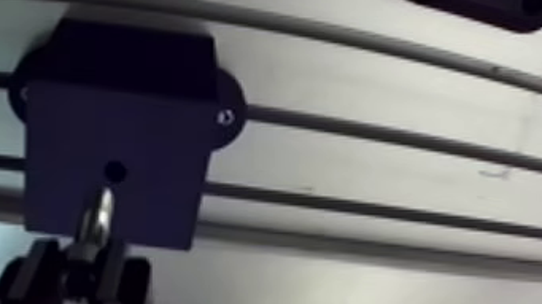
(1) depth from camera for point 259,269
Solution: 35.9 cm
(2) How far off is point 401,3 from whoever took this picture?
Solution: 29.2 cm
(3) Estimate, in the real 3D scene, the distance from point 259,269 to point 237,177.
Solution: 6.3 cm
(4) Depth of point 175,237 from the viewer?
Solution: 25.9 cm
(5) How far is point 352,223 away from point 401,3?
Solution: 13.6 cm
(6) At what distance from the camera does point 401,214 appear?
Solution: 36.6 cm
